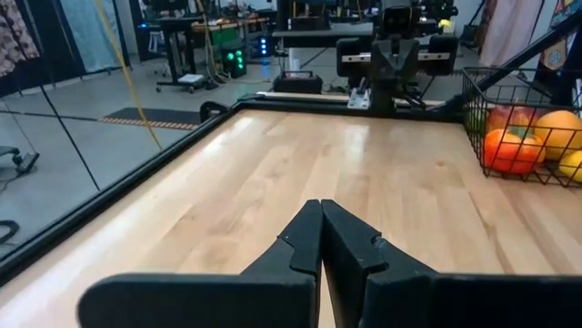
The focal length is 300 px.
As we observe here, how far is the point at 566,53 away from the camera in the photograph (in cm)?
60.3

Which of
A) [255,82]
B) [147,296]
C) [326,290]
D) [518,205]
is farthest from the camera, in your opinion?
[255,82]

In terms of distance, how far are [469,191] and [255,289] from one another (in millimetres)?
469

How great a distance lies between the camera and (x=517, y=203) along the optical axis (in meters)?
0.397

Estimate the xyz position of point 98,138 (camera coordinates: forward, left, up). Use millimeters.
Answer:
(2976, 1984, 287)

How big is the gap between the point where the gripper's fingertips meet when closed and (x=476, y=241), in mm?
309

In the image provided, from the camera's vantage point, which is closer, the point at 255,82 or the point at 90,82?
the point at 255,82

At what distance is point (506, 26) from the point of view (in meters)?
4.396

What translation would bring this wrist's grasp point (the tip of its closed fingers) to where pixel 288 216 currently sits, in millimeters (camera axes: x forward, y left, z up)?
(278, 16, -45)

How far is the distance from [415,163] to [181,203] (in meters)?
0.383

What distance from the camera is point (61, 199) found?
6.640 feet

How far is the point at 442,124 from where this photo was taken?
0.664 meters

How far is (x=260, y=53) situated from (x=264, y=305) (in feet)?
19.721

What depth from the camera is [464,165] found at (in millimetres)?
494

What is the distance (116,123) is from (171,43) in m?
1.775

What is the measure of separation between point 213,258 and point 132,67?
22.112 feet

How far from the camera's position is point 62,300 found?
283mm

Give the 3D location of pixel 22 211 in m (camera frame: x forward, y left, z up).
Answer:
(1.923, 1.787, -0.294)

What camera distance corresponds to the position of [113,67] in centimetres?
572.4

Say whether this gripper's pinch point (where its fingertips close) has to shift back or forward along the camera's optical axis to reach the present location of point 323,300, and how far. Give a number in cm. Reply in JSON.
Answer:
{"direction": "forward", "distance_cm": 16.6}

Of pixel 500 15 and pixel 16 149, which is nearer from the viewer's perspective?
pixel 16 149

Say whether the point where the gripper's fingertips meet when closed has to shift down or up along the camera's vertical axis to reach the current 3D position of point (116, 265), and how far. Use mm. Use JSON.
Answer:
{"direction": "down", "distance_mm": 89}

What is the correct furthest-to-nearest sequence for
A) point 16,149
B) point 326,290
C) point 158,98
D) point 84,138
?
point 158,98
point 84,138
point 16,149
point 326,290

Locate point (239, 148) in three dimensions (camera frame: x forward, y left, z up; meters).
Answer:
(0.577, 0.105, 0.036)

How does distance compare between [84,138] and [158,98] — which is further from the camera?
[158,98]

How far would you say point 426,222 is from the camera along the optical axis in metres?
0.368

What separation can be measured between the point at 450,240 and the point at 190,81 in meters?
4.809
